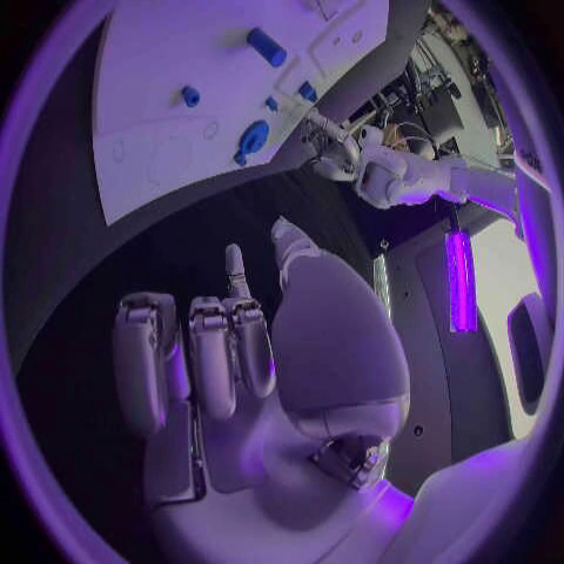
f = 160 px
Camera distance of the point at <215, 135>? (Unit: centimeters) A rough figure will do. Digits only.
18
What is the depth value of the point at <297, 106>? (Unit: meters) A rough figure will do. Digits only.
0.24
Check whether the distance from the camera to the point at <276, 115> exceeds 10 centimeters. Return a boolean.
True
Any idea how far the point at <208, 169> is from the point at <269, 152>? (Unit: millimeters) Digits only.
188
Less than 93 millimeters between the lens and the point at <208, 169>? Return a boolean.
False
